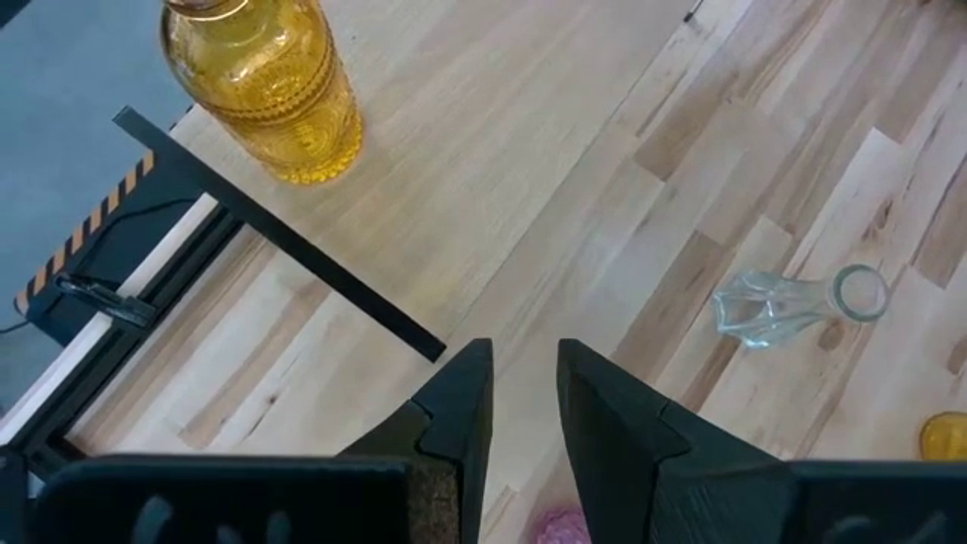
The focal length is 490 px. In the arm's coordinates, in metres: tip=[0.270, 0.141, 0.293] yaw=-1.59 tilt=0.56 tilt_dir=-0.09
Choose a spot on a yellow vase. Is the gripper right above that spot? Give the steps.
Yellow vase: at (250, 47)
Going straight down, the gripper lands at: (485, 375)
Error right in the picture ~ -0.096 m
Error up in the picture ~ 0.117 m
Picture right, in the arm's axes = (cos(yaw), sin(yaw)) = (cos(-1.59), sin(-1.59)) = (-0.019, -1.000)
Picture up, in the arm's axes = (-sin(yaw), cos(yaw)) = (1.000, -0.019)
Move = error right * picture right + error up * picture up = -0.096 * (-0.019, -1.000) + 0.117 * (1.000, -0.019) = (0.119, 0.094) m
New position = tip + move = (0.270, 0.141) + (0.119, 0.094) = (0.389, 0.235) m
Distance to move = sqrt(0.119**2 + 0.094**2) = 0.152 m
Lined up (within 0.02 m)? 0.152 >= 0.02, so no
